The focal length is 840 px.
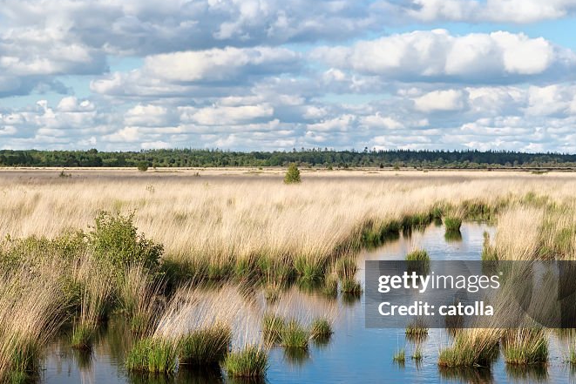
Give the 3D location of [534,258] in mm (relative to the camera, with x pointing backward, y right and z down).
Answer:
(-19486, 5726, 1539)

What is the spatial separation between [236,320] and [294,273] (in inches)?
254

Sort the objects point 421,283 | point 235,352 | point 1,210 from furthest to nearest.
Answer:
point 1,210 → point 421,283 → point 235,352

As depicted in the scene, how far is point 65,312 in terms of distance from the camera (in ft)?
43.4

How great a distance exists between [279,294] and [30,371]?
6.34 meters

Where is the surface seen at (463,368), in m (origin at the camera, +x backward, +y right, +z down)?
(-10.45, 2.18, 2.21)

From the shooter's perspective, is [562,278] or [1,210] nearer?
[562,278]

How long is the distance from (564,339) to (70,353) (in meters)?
6.98

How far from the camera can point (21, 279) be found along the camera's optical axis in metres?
12.6

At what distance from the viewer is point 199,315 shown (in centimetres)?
1171

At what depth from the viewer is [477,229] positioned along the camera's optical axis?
30376 millimetres

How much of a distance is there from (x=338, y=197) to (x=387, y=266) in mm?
16529

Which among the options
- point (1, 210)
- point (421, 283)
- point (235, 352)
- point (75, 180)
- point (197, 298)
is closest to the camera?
point (235, 352)

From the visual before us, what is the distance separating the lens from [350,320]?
13.6m

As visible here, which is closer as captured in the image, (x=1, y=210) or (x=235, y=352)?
(x=235, y=352)

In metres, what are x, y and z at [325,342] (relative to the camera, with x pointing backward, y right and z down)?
(-11.93, 0.53, 2.15)

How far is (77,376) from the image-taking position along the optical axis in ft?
32.9

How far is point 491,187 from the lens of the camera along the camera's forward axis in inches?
1934

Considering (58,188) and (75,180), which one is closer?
(58,188)

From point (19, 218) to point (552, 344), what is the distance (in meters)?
16.9

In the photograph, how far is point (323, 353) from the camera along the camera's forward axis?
11263 millimetres

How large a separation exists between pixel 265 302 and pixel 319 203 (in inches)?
652

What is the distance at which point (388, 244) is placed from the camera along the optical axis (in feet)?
82.0
